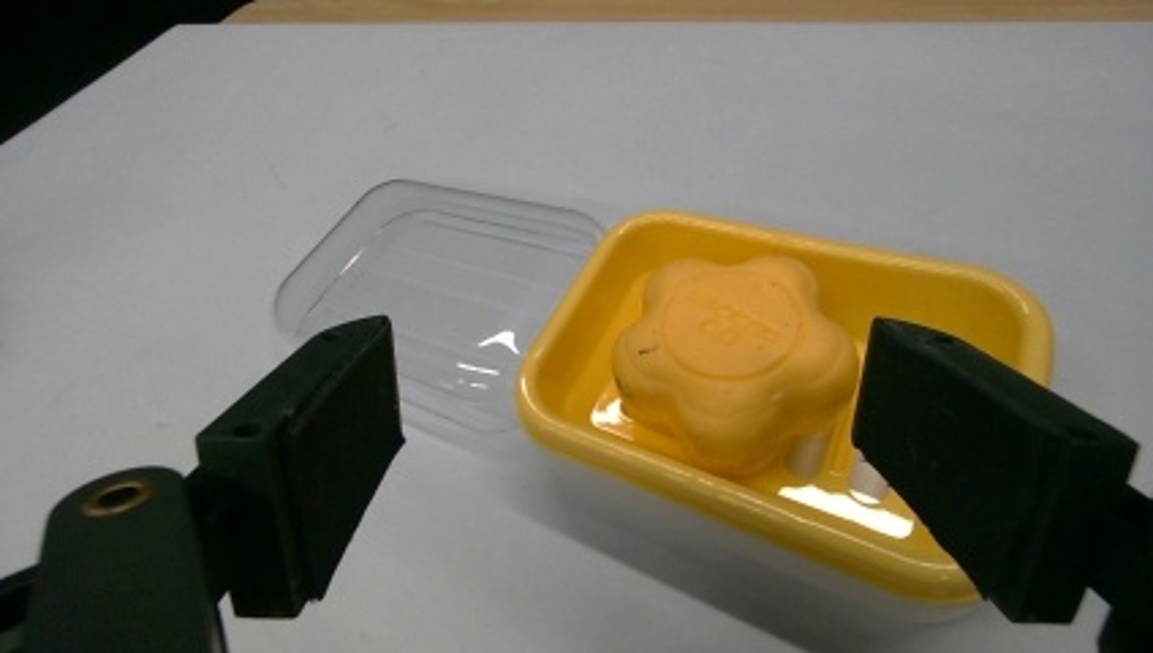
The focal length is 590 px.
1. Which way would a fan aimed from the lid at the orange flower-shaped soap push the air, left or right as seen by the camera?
right
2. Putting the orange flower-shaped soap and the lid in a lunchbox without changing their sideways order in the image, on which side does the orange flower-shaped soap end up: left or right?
right
